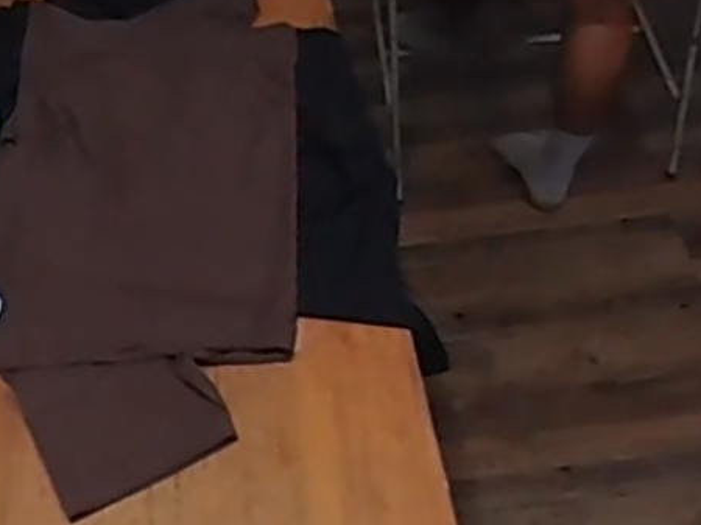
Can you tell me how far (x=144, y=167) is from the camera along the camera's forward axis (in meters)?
1.14

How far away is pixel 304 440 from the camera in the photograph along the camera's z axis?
931mm

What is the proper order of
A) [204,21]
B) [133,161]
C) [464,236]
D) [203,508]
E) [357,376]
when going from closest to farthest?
[203,508], [357,376], [133,161], [204,21], [464,236]

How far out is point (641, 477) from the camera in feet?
5.93

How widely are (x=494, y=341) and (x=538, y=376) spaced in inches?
4.22

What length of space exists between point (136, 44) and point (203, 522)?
634 mm

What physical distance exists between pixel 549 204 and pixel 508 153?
0.483 ft

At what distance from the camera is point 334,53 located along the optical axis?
1.31 metres

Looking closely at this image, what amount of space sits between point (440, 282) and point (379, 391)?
1087 millimetres

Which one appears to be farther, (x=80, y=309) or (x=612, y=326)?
(x=612, y=326)

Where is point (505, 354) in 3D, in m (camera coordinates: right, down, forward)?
(0.295, 0.177, 1.935)

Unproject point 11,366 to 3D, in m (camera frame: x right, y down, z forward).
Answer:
(-0.341, 0.104, 0.986)

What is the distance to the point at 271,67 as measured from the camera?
1248mm

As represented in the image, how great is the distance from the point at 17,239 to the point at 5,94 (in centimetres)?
21.3

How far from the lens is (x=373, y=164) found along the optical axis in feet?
3.82

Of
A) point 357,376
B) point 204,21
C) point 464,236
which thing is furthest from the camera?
point 464,236

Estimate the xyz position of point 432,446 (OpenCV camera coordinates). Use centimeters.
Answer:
(7.6, 17.1, 93.0)

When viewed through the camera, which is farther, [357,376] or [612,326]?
[612,326]

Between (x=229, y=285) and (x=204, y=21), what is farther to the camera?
(x=204, y=21)

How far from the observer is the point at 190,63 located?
1.23 m

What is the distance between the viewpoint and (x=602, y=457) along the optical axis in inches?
72.04

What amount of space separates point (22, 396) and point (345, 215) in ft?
1.25

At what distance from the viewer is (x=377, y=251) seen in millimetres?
1088
